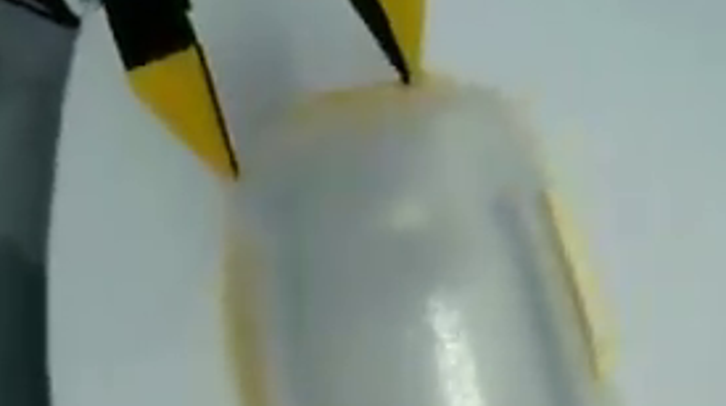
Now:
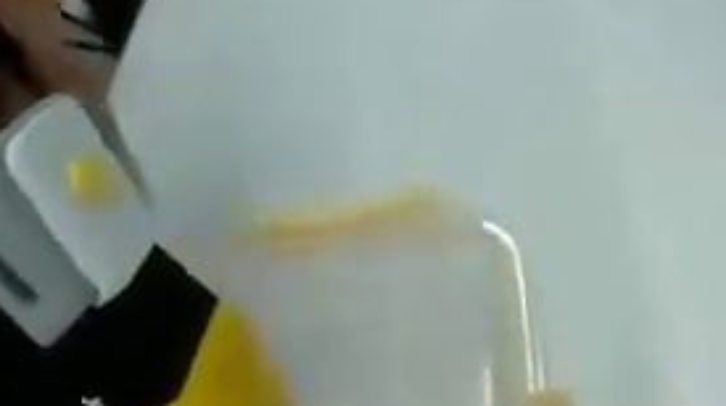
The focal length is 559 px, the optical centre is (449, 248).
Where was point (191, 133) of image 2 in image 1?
hidden
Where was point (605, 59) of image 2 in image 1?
out of view
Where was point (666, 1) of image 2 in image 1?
out of view
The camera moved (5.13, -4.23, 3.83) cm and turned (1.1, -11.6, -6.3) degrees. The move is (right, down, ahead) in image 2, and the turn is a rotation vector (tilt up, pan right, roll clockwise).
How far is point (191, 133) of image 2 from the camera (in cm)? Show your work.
In image 1: hidden, so can't triangulate
Depth by eye ≈ 28.9 cm
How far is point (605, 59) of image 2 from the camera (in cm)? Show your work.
In image 1: out of view, so can't triangulate
Depth by eye ≈ 26.0 cm
